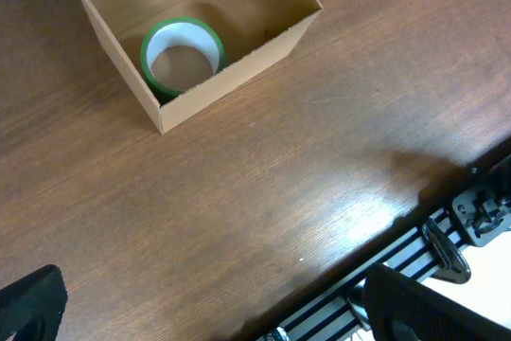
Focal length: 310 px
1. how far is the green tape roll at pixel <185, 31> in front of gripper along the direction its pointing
Roughly 312 millimetres.
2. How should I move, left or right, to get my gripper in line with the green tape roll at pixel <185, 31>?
Left.
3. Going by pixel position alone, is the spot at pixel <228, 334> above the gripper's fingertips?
No.
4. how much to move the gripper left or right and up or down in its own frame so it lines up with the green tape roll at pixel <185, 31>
Left: 38 millimetres, up: 61 millimetres.
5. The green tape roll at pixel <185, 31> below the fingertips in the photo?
No.
